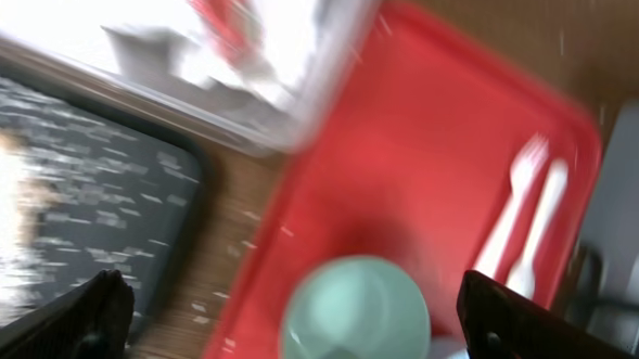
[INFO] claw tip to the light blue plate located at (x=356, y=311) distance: 243 millimeters
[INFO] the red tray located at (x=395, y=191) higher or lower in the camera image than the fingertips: higher
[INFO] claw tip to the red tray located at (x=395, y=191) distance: 245 millimeters
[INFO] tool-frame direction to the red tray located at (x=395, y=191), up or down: down
